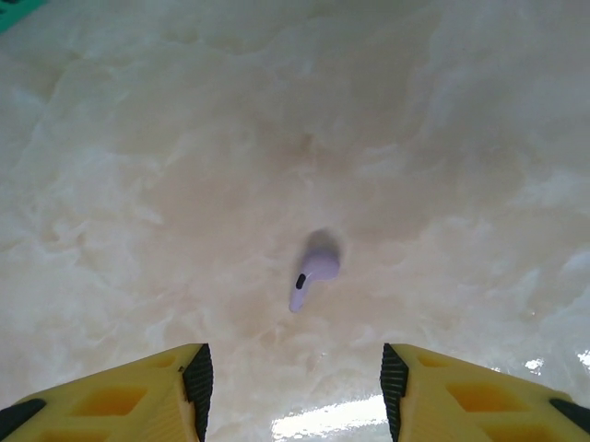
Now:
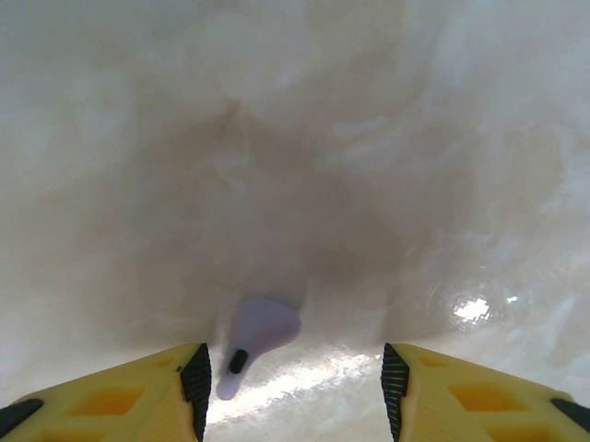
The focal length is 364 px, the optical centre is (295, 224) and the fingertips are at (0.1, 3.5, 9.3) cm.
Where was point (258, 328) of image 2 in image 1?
[314, 268]
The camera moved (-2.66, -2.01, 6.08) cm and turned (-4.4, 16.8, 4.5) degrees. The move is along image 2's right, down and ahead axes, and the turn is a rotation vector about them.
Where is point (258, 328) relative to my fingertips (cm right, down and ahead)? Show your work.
Same point in image 1: (314, 268)
Lens distortion: small
Without the rotation = (314, 268) rotated by (4.4, -16.8, -4.5) degrees = (208, 243)
Shift in y = 243 - 328 = -85 px
Pixels from centre = 243 - 224 = 19 px
Depth = (focal length * move down - pixels from centre * move ahead) / shift = (364 * (-2.01) - 19 * 6.08) / (-85) = (-731.64 - 115.52) / (-85) = -847.16 / (-85) = 10.0 cm
Right of the camera = (x - centre x) * depth / focal length = (258 - 295) * 10.0 / 364 = -1.0 cm
Down from the camera = (y - centre y) * depth / focal length = (328 - 224) * 10.0 / 364 = 2.9 cm
From the fingertips = (right, down, depth) - fingertips = (-1.0, 2.9, 10.0) - (0.1, 3.5, 9.3) = (-1.1, -0.6, 0.7) cm
Between the fingers? maybe
